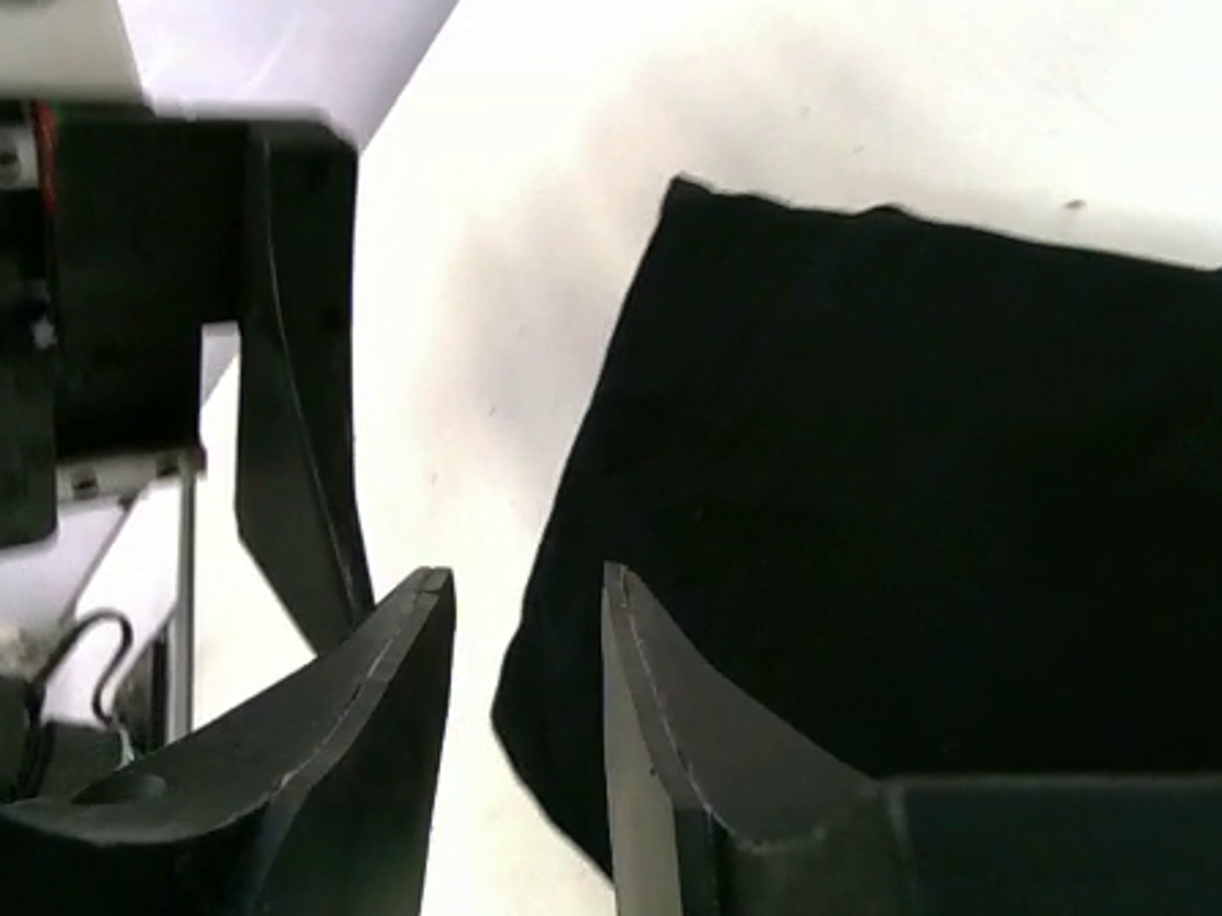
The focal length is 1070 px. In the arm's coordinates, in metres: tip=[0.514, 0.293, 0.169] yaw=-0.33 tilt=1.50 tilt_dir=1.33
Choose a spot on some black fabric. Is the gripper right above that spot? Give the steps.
Black fabric: pixel (999, 504)
Spot straight below the gripper: (1063, 789)
Offset right in the picture ≈ 0.012 m (measured in the arm's xy plane; from this camera angle, the point appears left of the landing spot)
Offset up in the picture ≈ 0.057 m
Picture right, in the arm's axes = (cos(yaw), sin(yaw)) = (cos(-0.33), sin(-0.33)) = (0.946, -0.324)
Picture up, in the arm's axes = (-sin(yaw), cos(yaw)) = (0.324, 0.946)
Move = offset right · picture right + offset up · picture up = 0.012 · (0.946, -0.324) + 0.057 · (0.324, 0.946) = (0.030, 0.050) m
Goal = tip + move = (0.514, 0.293) + (0.030, 0.050) = (0.544, 0.343) m
Length of the move = √(0.030² + 0.050²) = 0.058 m
Lined up (within 0.02 m)? 0.058 ≥ 0.02, so no
